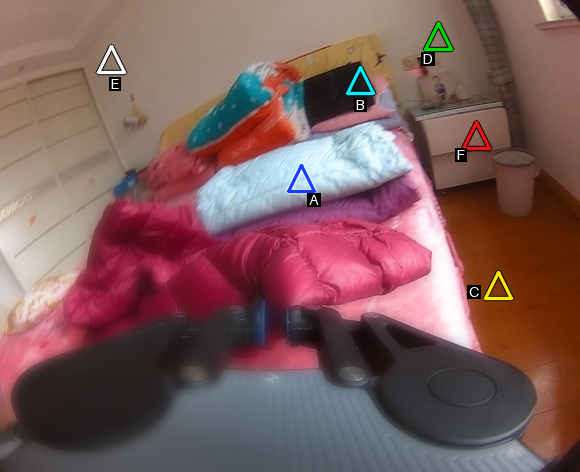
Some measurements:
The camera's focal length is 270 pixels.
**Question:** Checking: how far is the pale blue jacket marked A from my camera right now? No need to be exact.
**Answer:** Approx. 41 cm

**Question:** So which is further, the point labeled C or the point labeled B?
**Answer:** The point labeled B

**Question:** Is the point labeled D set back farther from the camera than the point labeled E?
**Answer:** Nope

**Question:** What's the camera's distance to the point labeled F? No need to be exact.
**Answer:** Approx. 97 cm

